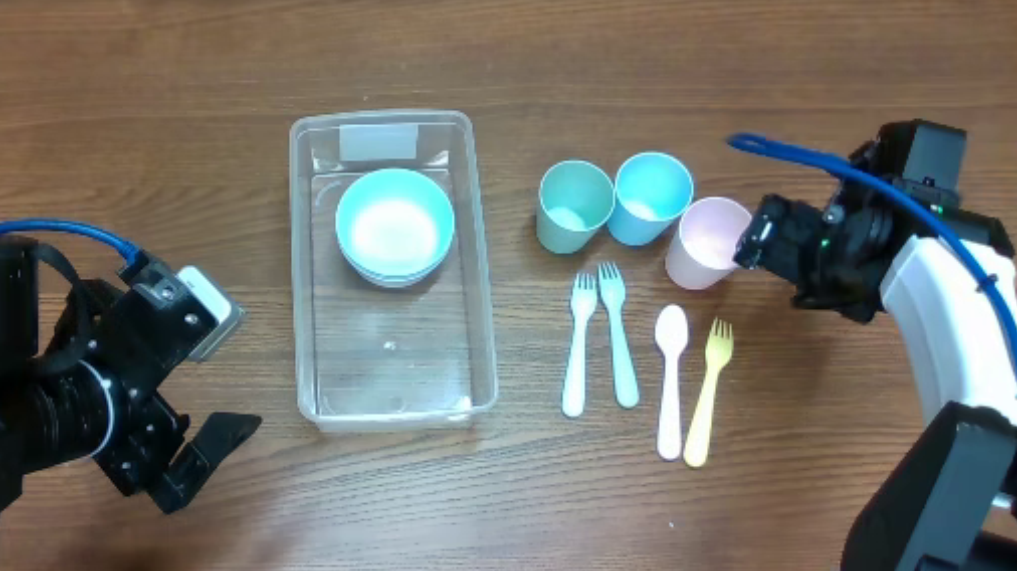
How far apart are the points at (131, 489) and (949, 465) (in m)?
0.43
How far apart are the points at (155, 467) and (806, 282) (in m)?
0.57
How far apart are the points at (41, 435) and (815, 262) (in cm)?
61.2
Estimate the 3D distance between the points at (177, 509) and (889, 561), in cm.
38.5
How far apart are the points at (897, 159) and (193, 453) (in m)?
0.55
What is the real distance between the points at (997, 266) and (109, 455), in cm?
55.2
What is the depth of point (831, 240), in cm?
73.2
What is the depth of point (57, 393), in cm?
48.6
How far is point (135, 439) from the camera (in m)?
0.52
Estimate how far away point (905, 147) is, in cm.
67.8
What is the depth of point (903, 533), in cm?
46.1
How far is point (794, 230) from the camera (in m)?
0.78
